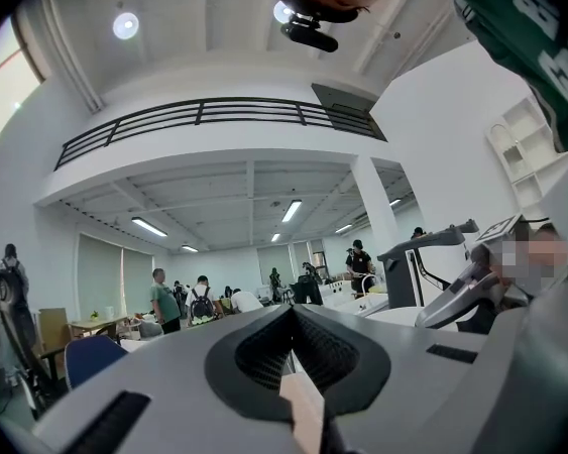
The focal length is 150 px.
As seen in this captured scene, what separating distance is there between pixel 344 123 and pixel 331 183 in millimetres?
1150

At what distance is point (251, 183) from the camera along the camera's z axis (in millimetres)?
2194

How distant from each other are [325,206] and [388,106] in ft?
8.582

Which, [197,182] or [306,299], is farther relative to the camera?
[306,299]

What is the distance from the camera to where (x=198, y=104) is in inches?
70.18

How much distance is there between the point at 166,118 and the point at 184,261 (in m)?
4.287

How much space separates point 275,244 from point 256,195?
2.714 metres

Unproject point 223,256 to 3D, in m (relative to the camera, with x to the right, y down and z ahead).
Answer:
(-2.003, 0.977, 4.804)

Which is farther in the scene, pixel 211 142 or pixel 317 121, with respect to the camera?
pixel 317 121

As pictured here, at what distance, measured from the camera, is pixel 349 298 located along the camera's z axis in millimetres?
1903

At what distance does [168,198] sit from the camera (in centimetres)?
232.5

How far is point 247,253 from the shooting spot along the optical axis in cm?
499.5

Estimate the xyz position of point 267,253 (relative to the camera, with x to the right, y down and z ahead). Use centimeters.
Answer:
(-54.4, 89.8, 504.4)

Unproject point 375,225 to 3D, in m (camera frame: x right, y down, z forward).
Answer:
(1.140, -0.024, 1.718)

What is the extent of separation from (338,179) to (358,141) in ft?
3.123

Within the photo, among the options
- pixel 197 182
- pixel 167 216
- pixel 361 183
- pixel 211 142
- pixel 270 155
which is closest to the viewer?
pixel 211 142

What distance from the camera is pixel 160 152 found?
1267 millimetres

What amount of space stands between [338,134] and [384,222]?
133.4 cm

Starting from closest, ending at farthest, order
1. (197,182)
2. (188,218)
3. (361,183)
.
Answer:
(361,183), (197,182), (188,218)

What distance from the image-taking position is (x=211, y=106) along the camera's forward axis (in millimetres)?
1771

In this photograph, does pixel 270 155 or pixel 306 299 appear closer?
pixel 270 155

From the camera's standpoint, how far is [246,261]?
16.114 ft

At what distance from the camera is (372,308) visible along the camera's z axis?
1.287 meters
